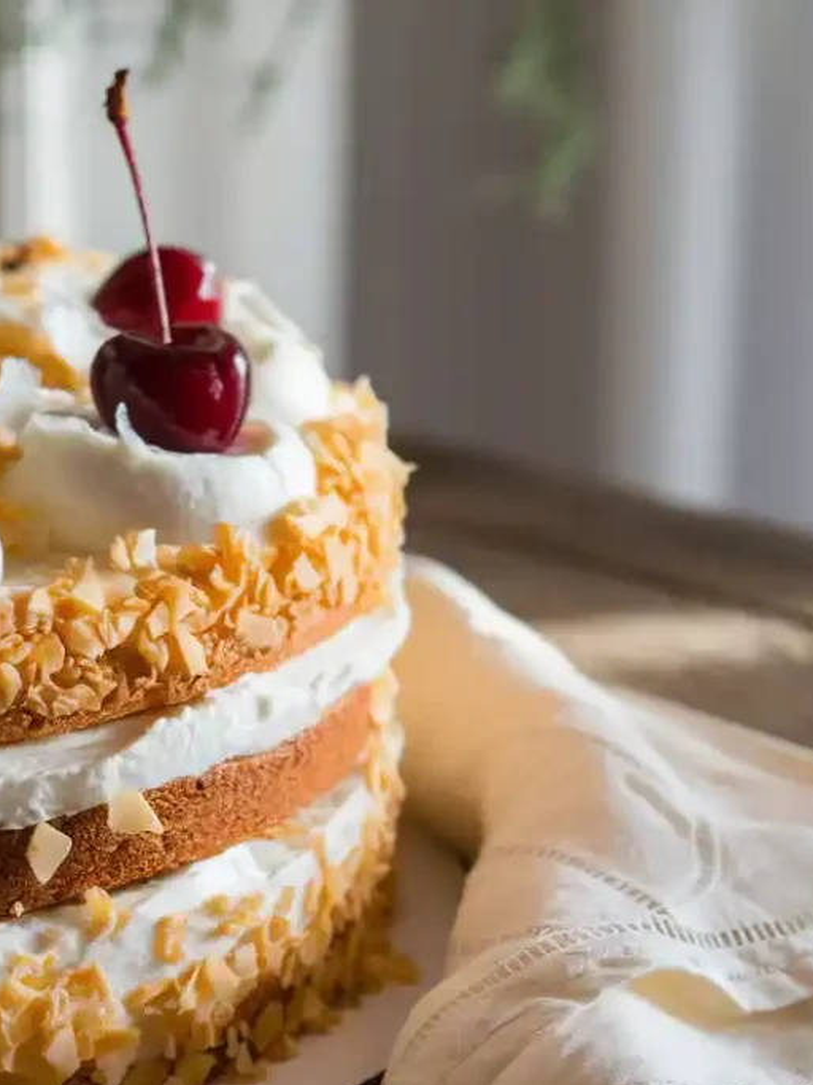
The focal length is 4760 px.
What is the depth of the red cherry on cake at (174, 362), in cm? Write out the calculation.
Opposite edges: (127, 69), (127, 418)
Actual size: about 5.2 cm
Size in the image = 418 - 69 = 349 px
Depth = focal length * actual size / size in the image = 4760 * 5.2 / 349 = 70.9 cm
